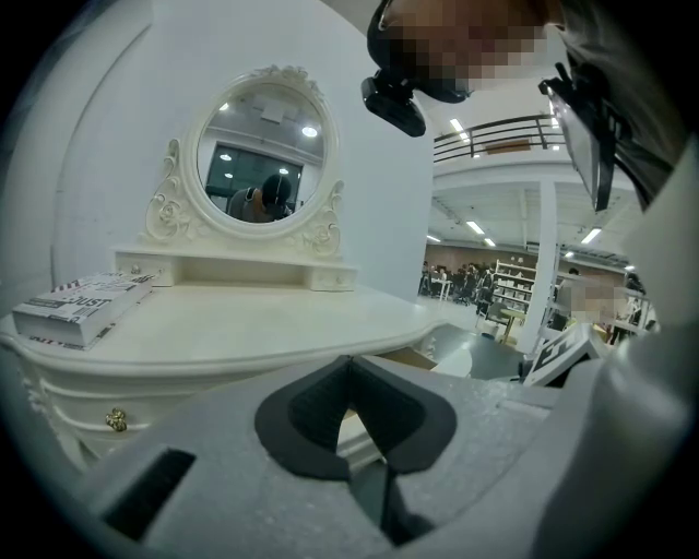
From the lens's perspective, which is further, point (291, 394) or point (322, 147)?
point (322, 147)

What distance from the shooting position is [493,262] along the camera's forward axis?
4665 millimetres

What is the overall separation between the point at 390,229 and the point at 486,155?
3371mm

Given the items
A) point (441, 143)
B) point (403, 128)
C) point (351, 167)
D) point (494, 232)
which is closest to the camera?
point (403, 128)

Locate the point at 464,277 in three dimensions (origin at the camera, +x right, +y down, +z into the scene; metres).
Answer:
(3.755, 0.017, 4.863)

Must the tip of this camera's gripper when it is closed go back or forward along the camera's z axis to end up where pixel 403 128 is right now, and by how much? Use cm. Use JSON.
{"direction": "forward", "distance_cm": 5.2}

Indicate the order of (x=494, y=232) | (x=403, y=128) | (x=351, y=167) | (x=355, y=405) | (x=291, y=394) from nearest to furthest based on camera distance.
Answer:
(x=291, y=394), (x=355, y=405), (x=403, y=128), (x=351, y=167), (x=494, y=232)

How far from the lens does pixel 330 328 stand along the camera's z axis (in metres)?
0.274

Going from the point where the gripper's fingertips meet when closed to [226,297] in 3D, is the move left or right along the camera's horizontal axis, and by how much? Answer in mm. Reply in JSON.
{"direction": "left", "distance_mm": 293}

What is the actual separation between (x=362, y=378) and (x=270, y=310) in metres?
0.271

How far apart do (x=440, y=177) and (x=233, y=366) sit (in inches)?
162.51

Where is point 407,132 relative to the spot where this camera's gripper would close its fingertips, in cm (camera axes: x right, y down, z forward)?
(6.5, -24.1, 5.7)

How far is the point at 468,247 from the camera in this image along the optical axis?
4901mm

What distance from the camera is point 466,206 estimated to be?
368.1 cm

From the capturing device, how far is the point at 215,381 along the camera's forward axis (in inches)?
5.48

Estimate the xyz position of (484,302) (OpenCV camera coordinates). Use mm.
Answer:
(3229, 626, 3362)

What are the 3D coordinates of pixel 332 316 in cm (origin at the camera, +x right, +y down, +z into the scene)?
(-3.9, 8.0, 33.1)

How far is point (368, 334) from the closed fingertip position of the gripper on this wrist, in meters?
0.166

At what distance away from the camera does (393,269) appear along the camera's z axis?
91.9cm

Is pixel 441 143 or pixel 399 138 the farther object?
pixel 441 143

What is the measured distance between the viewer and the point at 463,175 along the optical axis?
8.555 feet

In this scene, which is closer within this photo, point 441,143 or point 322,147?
point 322,147

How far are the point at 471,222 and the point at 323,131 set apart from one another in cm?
535.9

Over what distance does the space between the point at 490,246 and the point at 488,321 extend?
3.022 m

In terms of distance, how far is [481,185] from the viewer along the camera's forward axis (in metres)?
2.434

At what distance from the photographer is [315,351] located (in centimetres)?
20.3

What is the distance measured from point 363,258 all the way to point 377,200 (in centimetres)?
29.6
